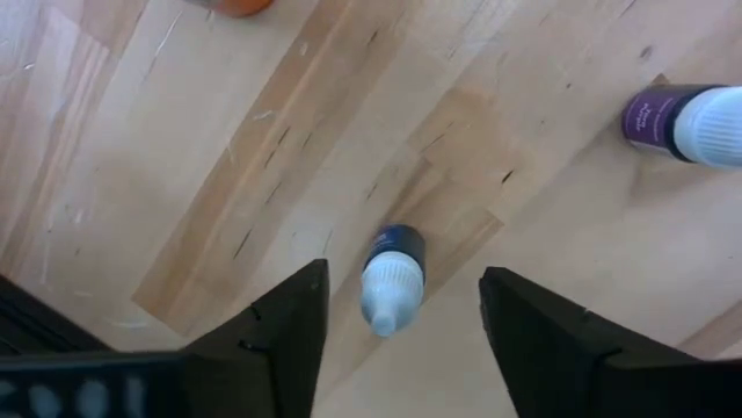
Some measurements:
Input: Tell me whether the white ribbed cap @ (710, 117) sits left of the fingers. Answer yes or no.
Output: No.
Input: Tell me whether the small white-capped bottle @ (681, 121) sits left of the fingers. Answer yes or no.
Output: No.
